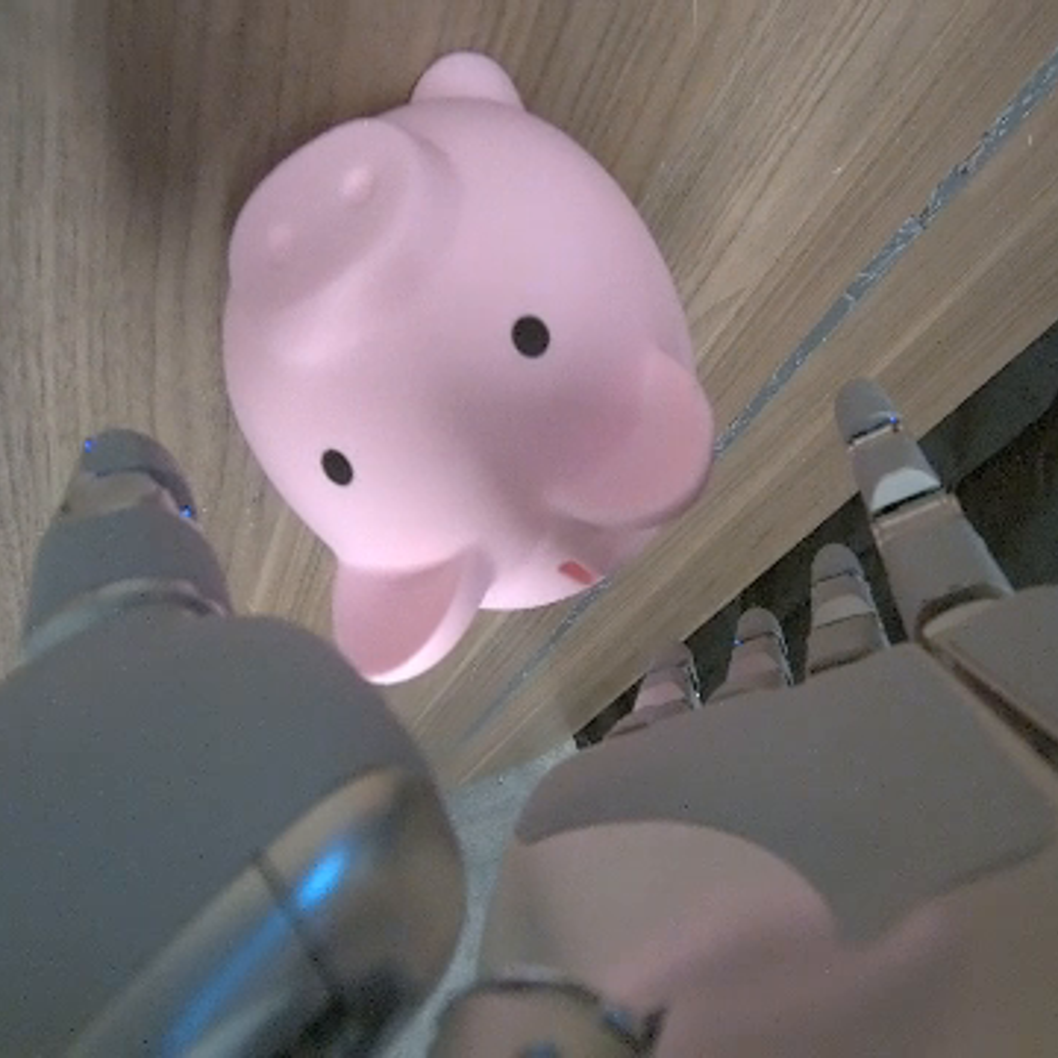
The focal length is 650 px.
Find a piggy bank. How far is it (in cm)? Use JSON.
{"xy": [462, 351], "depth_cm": 13.2}
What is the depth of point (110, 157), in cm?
15.2
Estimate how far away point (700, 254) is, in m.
0.27
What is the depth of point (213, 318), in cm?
19.5
